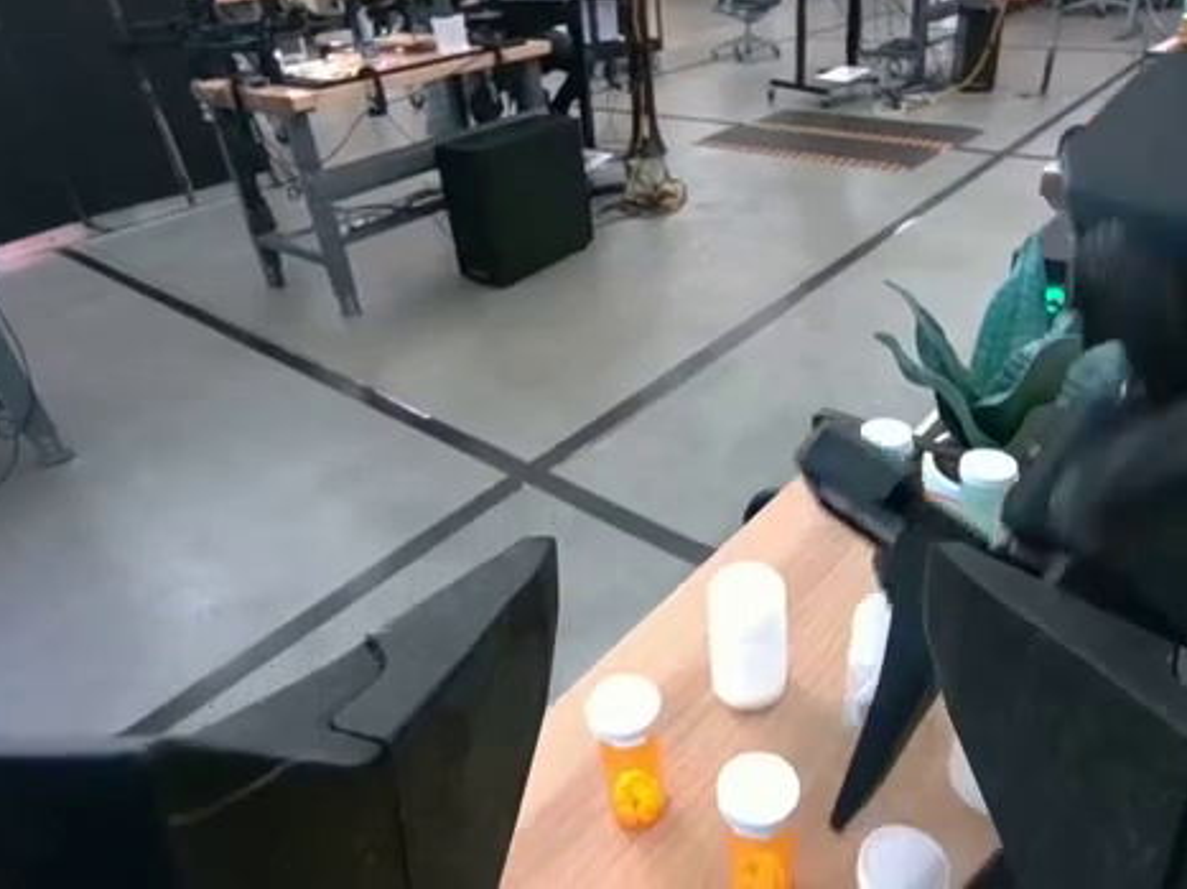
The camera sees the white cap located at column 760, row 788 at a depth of twenty-six centimetres.
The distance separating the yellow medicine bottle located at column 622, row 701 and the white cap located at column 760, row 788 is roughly six centimetres.
